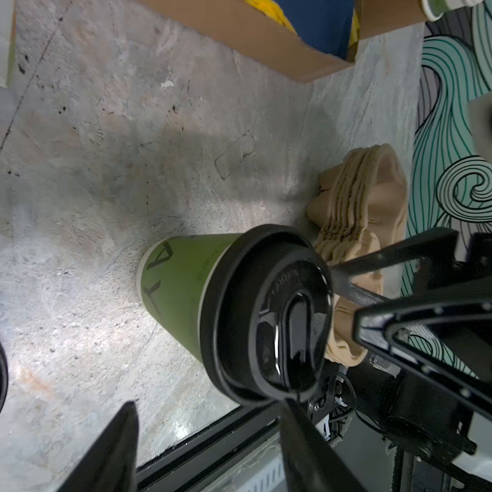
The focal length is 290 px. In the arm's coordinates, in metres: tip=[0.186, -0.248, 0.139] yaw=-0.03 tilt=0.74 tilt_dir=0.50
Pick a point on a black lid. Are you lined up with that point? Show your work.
Black lid: at (269, 296)
Spot straight below the gripper: (86, 310)
Error right in the picture ≈ 0.045 m
Error up in the picture ≈ 0.027 m
Picture right, in the arm's axes = (cos(yaw), sin(yaw)) = (cos(-0.03), sin(-0.03)) = (1.000, -0.030)
Picture up, in the arm's axes = (-sin(yaw), cos(yaw)) = (0.030, 1.000)
Move = error right · picture right + error up · picture up = 0.045 · (1.000, -0.030) + 0.027 · (0.030, 1.000) = (0.046, 0.026) m
New position = tip + move = (0.186, -0.248) + (0.046, 0.026) = (0.232, -0.222) m
Distance to move = √(0.046² + 0.026²) = 0.053 m
Lined up (within 0.02 m)? 0.053 ≥ 0.02, so no
